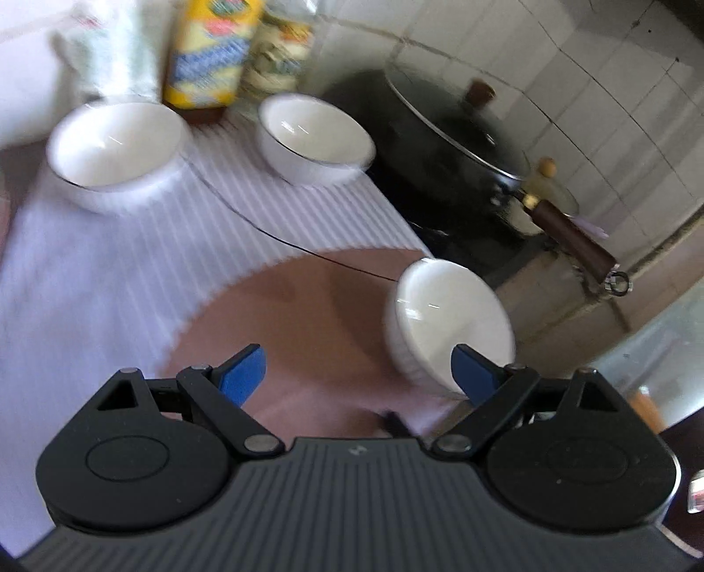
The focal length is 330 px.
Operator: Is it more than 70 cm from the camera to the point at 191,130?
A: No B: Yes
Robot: A: No
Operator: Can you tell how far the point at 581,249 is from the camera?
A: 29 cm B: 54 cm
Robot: A: 29 cm
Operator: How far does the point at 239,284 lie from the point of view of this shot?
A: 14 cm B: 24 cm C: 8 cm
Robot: B: 24 cm
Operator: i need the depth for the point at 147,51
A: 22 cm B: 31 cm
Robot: A: 22 cm
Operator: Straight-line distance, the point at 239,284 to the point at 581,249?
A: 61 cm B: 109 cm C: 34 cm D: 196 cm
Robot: C: 34 cm
